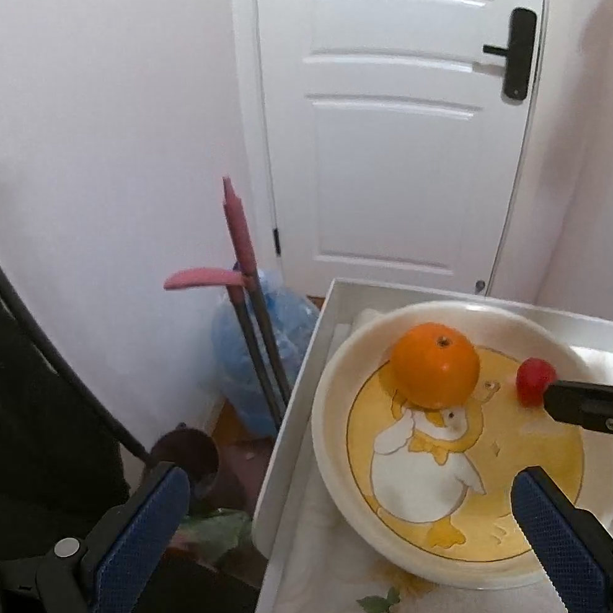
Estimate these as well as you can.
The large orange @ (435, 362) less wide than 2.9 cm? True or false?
False.
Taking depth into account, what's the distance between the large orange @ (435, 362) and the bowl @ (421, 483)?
Roughly 7 cm.
